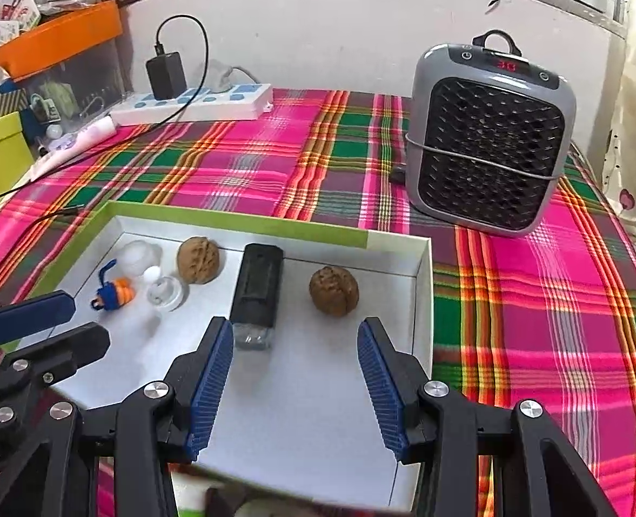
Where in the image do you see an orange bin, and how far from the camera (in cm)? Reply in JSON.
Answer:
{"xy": [62, 33], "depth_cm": 31.1}

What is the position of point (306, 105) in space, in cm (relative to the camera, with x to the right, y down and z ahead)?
(-1.3, -20.5, 41.4)

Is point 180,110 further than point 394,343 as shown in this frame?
Yes

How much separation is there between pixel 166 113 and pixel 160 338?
0.346 meters

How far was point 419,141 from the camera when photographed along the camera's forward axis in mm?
209

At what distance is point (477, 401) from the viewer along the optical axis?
0.154 metres

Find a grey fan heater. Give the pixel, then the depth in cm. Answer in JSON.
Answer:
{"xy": [487, 138], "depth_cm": 18.3}

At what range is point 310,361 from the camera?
0.175 metres

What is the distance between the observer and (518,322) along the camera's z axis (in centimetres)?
18.6

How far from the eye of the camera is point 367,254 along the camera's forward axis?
20.4 cm

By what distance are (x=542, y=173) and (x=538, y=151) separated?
16 millimetres

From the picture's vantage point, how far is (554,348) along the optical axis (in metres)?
0.170

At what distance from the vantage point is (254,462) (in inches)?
5.40

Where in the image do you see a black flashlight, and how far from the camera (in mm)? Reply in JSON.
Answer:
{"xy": [260, 289], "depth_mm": 181}

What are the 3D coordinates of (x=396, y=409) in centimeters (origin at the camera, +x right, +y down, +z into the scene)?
(2.0, 3.8, 7.5)

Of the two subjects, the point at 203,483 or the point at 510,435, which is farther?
the point at 203,483

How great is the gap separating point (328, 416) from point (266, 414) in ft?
0.104

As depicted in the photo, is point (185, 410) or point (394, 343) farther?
point (394, 343)

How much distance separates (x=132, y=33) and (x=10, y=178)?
0.369 metres

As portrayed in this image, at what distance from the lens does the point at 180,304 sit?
20.0 centimetres
